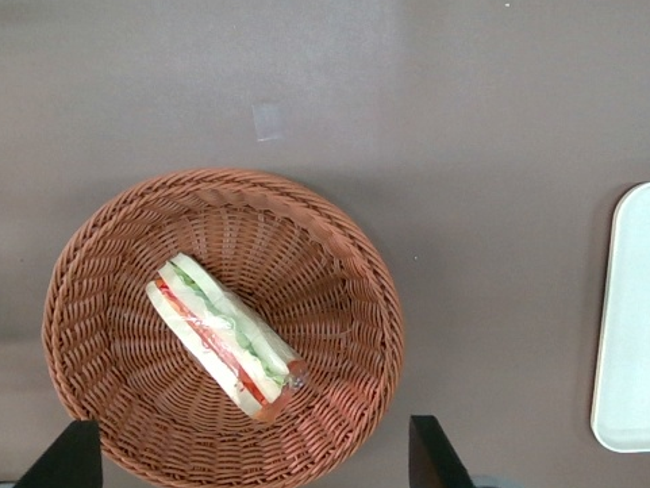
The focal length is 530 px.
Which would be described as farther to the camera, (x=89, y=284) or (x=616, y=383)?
(x=616, y=383)

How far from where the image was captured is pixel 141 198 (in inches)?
15.44

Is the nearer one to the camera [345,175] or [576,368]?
[345,175]

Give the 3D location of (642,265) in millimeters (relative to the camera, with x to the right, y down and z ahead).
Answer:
(287, 19, 493)

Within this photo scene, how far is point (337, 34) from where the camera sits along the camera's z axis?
43.1 centimetres

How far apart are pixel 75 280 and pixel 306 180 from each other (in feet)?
0.689

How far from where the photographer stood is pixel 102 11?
1.356 ft

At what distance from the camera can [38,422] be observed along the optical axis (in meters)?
0.498

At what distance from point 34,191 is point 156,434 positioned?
0.246m

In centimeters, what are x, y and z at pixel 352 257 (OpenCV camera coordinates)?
(2.1, 1.1, 42.3)

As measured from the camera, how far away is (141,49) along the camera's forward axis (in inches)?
16.63

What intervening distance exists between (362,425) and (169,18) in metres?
0.376

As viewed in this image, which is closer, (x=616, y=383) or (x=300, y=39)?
(x=300, y=39)

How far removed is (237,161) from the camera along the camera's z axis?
450 mm

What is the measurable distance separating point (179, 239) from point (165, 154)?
0.245 ft

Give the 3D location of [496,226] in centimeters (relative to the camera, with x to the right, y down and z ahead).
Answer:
(15.3, -1.6, 47.8)

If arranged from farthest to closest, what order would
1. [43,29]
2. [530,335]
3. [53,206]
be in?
[530,335]
[53,206]
[43,29]

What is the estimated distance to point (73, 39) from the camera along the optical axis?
41.7 centimetres

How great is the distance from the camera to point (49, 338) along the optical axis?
1.375 feet

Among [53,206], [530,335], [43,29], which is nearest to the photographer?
[43,29]

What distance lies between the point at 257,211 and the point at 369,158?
10.7 centimetres

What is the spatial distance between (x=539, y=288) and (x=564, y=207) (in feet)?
0.252

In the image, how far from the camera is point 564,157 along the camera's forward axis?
0.467 m
